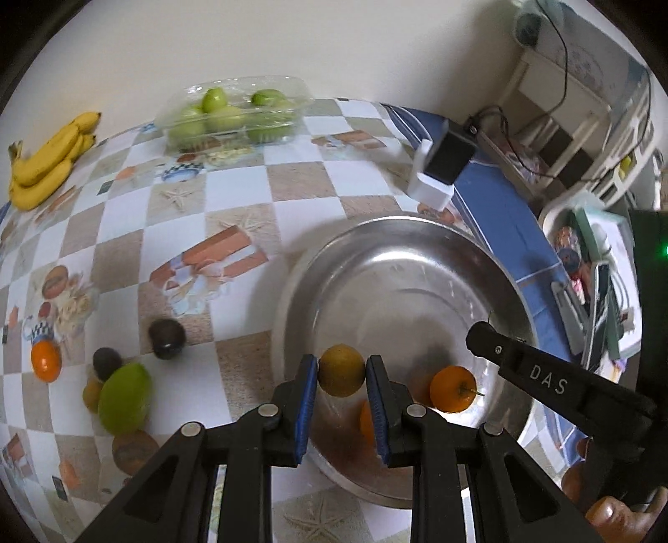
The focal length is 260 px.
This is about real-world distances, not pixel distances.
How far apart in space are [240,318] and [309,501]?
5.67 inches

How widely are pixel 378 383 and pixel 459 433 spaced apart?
0.038 m

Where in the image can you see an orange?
(46, 361)

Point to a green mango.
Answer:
(124,397)

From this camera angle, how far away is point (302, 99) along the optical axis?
0.826ft

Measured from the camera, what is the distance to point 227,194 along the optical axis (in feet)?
0.738

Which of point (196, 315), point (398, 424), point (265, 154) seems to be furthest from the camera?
point (265, 154)

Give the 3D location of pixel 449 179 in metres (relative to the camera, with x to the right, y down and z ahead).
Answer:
(0.125, -0.129, 0.250)

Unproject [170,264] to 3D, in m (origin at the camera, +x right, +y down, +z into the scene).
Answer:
(-0.144, -0.025, 0.184)

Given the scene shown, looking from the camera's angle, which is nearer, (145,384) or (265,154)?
(145,384)

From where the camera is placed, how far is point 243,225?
0.702ft

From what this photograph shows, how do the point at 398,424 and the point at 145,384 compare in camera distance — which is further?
the point at 145,384

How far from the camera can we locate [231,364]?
6.55 inches

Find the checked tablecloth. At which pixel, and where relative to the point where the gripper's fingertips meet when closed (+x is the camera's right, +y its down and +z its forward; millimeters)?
(234, 217), offset (-96, -105, 85)

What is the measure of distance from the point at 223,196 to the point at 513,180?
0.504 metres

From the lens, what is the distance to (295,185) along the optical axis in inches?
9.74

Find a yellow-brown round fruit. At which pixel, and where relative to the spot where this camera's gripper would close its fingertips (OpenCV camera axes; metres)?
(341,370), offset (0.002, 0.002, -0.010)

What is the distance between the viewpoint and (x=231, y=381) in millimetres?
162

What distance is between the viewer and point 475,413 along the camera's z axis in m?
0.185

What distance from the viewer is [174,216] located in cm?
20.3

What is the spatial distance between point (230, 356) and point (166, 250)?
11.3 centimetres
